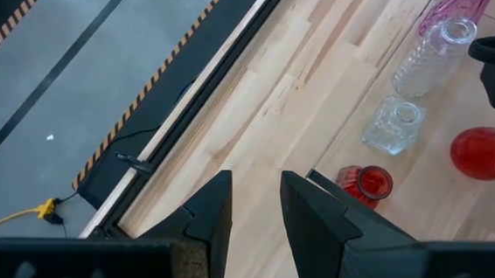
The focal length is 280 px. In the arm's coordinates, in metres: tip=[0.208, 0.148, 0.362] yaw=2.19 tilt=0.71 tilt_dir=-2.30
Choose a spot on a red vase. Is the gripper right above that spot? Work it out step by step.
Red vase: at (480, 148)
Where the gripper would land: (284, 222)
Error right in the image ≈ 0.244 m
Error up in the image ≈ 0.080 m
Image right, in the arm's axes = (cos(yaw), sin(yaw)) = (cos(2.19), sin(2.19)) = (-0.580, 0.814)
Image up, in the arm's axes = (-sin(yaw), cos(yaw)) = (-0.814, -0.580)
Move = error right × image right + error up × image up = 0.244 × (-0.580, 0.814) + 0.080 × (-0.814, -0.580) = (-0.207, 0.152) m
Goal = tip + move = (0.208, 0.148) + (-0.207, 0.152) = (0.001, 0.300) m
Distance to move = √((-0.207)² + 0.152²) = 0.257 m
Lined up (within 0.02 m)? 0.257 ≥ 0.02, so no
